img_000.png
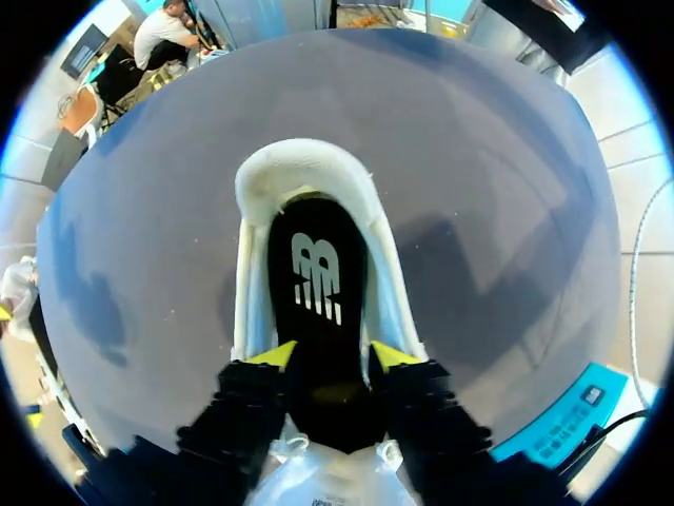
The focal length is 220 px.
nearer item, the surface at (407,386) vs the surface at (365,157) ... The surface at (407,386).
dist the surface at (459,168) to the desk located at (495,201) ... 5 centimetres.
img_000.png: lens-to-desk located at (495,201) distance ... 18 centimetres.
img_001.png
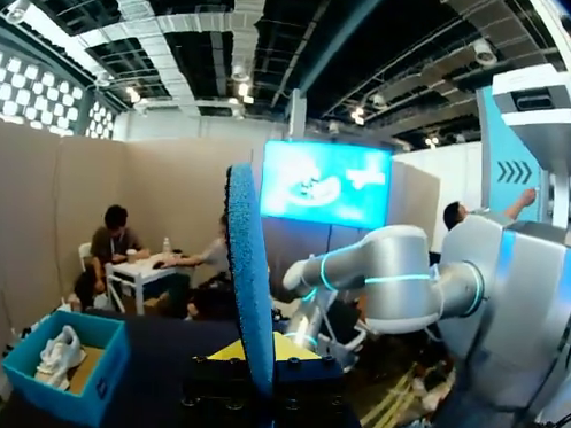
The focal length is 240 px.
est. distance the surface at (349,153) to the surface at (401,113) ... 533 centimetres.
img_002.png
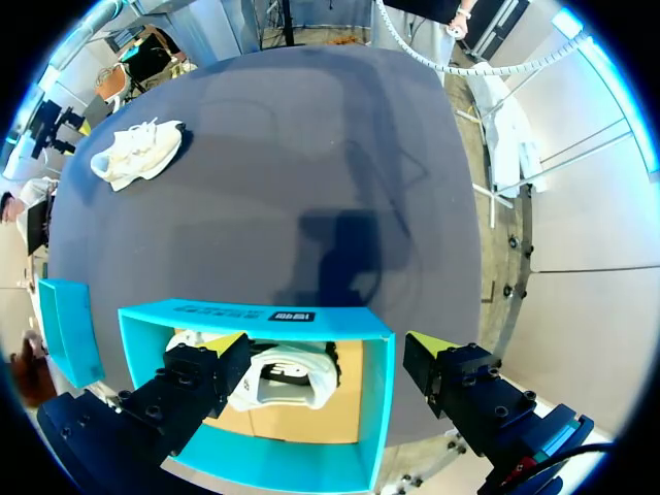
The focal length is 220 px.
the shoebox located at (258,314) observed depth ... 28 centimetres.
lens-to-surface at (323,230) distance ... 35 centimetres.
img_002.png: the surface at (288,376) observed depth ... 28 centimetres.
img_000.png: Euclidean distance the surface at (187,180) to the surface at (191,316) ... 13 centimetres.
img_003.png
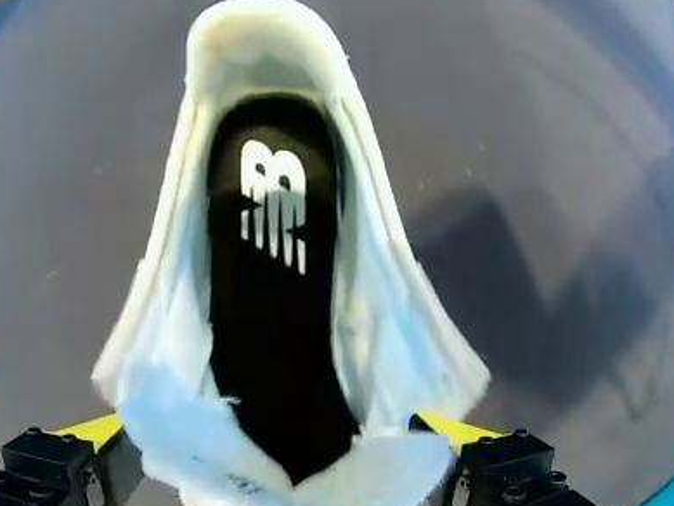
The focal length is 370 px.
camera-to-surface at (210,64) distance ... 10 centimetres.
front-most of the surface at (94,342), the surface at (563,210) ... The surface at (94,342).
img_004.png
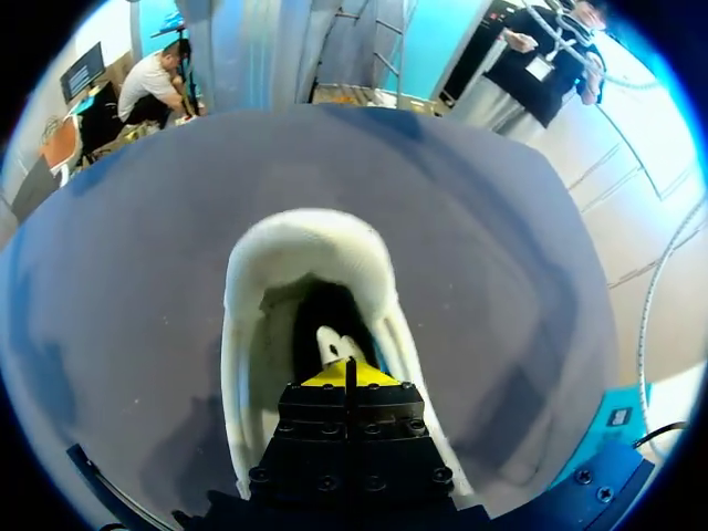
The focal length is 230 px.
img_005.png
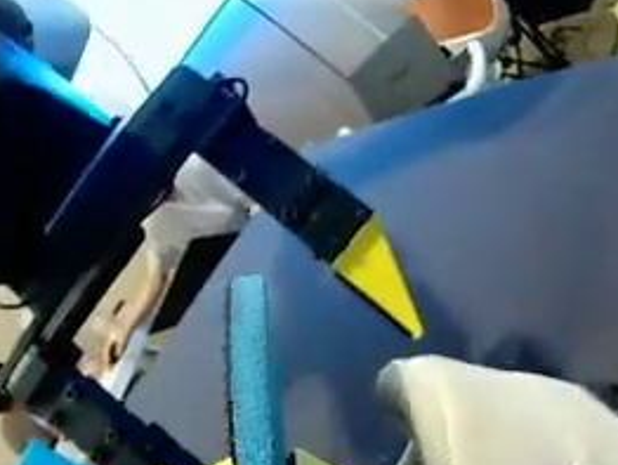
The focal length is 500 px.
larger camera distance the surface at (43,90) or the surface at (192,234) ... The surface at (192,234).
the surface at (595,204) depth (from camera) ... 24 centimetres.
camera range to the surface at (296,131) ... 213 centimetres.
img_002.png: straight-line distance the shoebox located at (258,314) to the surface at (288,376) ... 11 centimetres.
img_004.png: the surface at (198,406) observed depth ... 12 centimetres.
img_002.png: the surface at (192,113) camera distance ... 37 centimetres.
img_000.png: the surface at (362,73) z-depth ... 18 centimetres.
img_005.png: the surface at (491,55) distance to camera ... 154 centimetres.
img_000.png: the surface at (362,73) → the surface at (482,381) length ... 36 centimetres.
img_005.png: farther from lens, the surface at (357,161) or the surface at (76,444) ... The surface at (357,161).
